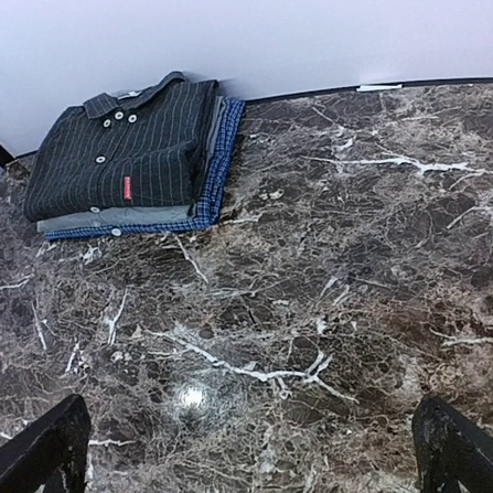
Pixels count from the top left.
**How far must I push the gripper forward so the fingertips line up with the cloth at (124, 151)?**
around 37.8 cm

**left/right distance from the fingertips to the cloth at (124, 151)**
left 15.8 cm

